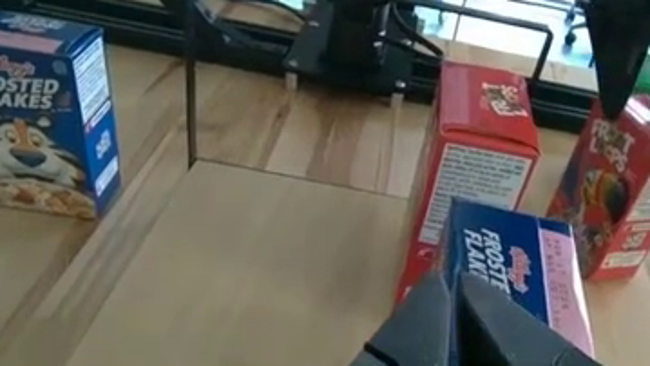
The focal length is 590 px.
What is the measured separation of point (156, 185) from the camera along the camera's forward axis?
45.6 cm

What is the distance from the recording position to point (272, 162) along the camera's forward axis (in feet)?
1.629

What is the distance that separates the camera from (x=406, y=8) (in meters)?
0.686

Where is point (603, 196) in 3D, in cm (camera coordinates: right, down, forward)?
(19.5, 0.9, 39.1)

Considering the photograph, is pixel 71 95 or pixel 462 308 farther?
pixel 71 95

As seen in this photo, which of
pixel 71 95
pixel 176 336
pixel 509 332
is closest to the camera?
pixel 509 332

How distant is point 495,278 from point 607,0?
20.7 centimetres

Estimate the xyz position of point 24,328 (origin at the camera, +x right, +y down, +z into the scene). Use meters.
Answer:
(-0.164, 0.081, 0.344)

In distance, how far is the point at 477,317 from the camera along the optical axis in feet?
0.268

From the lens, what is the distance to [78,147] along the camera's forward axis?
38.3cm

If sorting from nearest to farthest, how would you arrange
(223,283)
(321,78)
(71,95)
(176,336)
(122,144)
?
(176,336)
(223,283)
(71,95)
(122,144)
(321,78)

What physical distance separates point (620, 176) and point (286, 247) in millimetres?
226

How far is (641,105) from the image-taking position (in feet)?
1.259

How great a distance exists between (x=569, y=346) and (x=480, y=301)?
0.057ft

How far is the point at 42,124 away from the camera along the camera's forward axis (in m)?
0.375

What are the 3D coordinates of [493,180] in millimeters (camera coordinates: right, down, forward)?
(73, -1, 246)

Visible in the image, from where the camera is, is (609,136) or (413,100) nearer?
(609,136)

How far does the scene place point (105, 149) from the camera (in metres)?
0.410

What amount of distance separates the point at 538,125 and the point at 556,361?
0.579 meters

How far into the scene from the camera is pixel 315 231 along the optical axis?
365 millimetres

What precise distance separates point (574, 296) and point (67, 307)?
0.966 ft

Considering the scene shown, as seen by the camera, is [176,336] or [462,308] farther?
[176,336]

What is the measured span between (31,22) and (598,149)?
1.213ft
